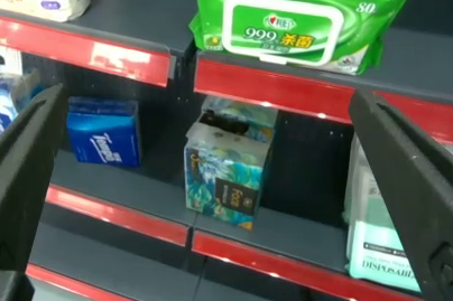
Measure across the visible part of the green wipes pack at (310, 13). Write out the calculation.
Real size: about 18.8 cm
Edges: (198, 5), (392, 20)
Size in pixels = sqrt((392 - 198)^2 + (20 - 5)^2) = 195 px
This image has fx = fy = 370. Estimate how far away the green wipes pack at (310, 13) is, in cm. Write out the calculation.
Depth = focal length * real size / size in pixels = 370 * 18.8 / 195 = 35.7 cm
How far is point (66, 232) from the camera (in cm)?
109.9
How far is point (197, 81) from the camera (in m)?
0.433
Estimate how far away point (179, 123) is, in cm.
90.8
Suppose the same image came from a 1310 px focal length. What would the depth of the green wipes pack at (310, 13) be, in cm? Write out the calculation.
Depth = focal length * real size / size in pixels = 1310 * 18.8 / 195 = 126.3 cm
